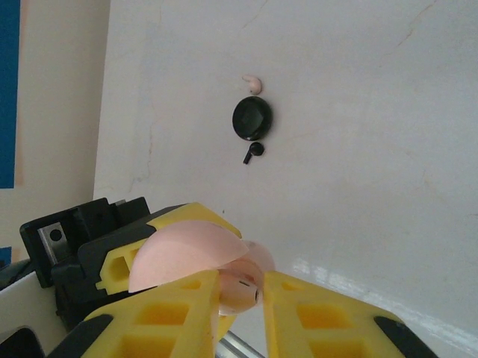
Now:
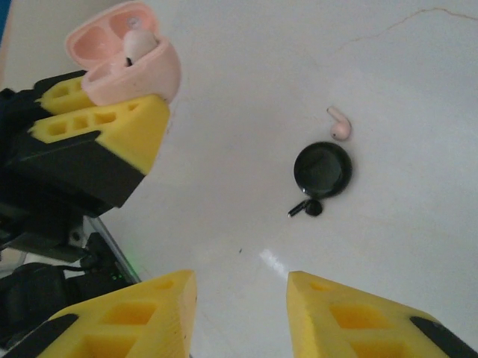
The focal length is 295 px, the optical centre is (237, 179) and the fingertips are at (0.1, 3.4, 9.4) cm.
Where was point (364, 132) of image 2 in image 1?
[271, 81]
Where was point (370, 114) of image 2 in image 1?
[269, 67]
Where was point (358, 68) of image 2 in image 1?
[252, 42]
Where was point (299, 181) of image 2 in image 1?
[238, 132]
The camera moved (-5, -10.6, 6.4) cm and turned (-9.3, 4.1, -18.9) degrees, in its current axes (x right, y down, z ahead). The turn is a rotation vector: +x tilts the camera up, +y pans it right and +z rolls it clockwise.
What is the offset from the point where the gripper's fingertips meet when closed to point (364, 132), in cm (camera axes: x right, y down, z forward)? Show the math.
Match in image 1: (271, 81)
Lens distortion: small
Corrected for the turn = (271, 81) rotated by (9.3, -4.1, 18.9) degrees = (291, 41)
Disparity in y = 41 - 132 = -91 px
Pixels from centre = 41 - 179 = -138 px
Depth = (focal length * move down - pixels from centre * move ahead) / disparity = (295 * (-10.6) - (-138) * 6.4) / (-91) = (-3127 - (-883.2)) / (-91) = -2243.8 / (-91) = 24.7 cm
Right of the camera = (x - centre x) * depth / focal length = (364 - 237) * 24.7 / 295 = 10.6 cm
Down from the camera = (y - centre y) * depth / focal length = (132 - 179) * 24.7 / 295 = -3.9 cm
From the fingertips = (right, down, depth) - fingertips = (10.6, -3.9, 24.7) - (0.1, 3.4, 9.4) = (10.5, -7.3, 15.3) cm
Between the fingers? no
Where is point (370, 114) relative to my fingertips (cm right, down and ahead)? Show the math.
Match in image 1: (269, 67)
Lens distortion: small
Corrected for the turn = (269, 67) rotated by (9.3, -4.1, 18.9) degrees = (295, 25)
Disparity in y = 25 - 114 = -89 px
Pixels from centre = 25 - 179 = -154 px
Depth = (focal length * move down - pixels from centre * move ahead) / disparity = (295 * (-10.6) - (-154) * 6.4) / (-89) = (-3127 - (-985.6)) / (-89) = -2141.4 / (-89) = 24.1 cm
Right of the camera = (x - centre x) * depth / focal length = (370 - 237) * 24.1 / 295 = 10.9 cm
Down from the camera = (y - centre y) * depth / focal length = (114 - 179) * 24.1 / 295 = -5.3 cm
From the fingertips = (right, down, depth) - fingertips = (10.9, -5.3, 24.1) - (0.1, 3.4, 9.4) = (10.8, -8.7, 14.7) cm
Between the fingers? no
